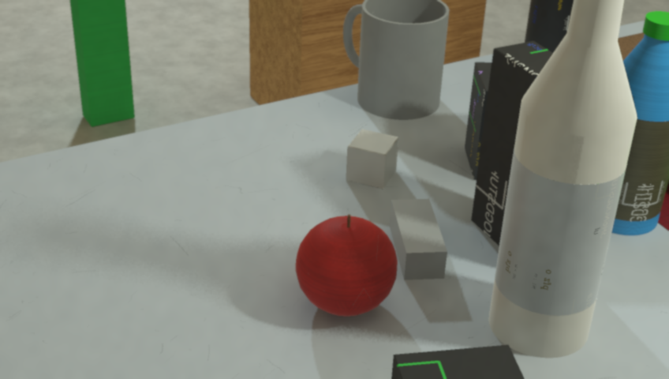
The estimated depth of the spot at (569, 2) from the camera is 42.4 in.
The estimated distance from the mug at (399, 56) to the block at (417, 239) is 10.3 in.
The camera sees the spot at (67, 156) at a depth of 37.3 in.
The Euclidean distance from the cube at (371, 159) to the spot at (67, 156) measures 11.6 in.
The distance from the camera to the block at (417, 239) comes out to 31.6 in.
